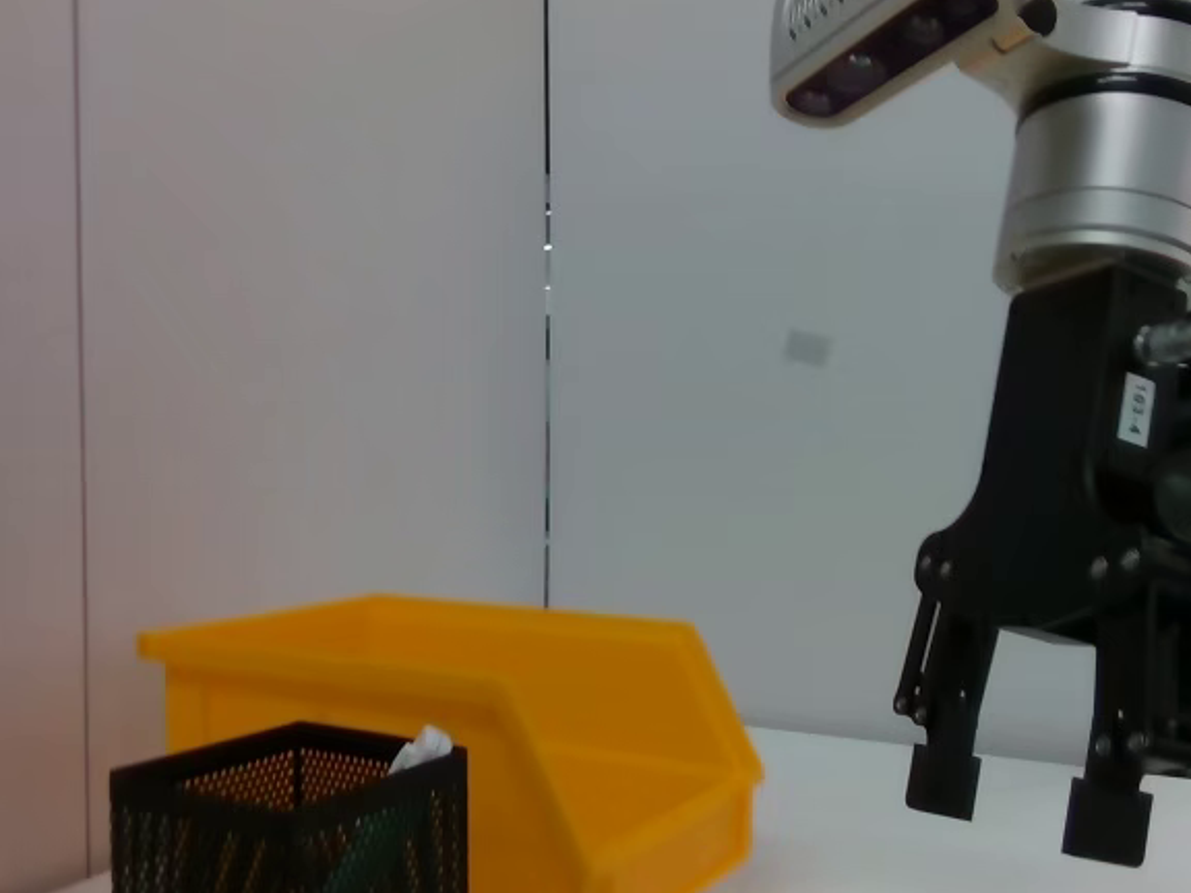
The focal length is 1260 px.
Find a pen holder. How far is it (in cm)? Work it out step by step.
Position in the image: (292, 865)
Edges: (112, 850), (466, 850)
Span in pixels = 466 - 112 = 354 px
Physical span ≈ 9.6 cm
Distance = focal length * physical span / span in pixels = 1260 * 9.6 / 354 = 34.2 cm
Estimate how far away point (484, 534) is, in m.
0.866
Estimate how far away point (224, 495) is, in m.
0.653
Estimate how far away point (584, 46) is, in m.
0.907
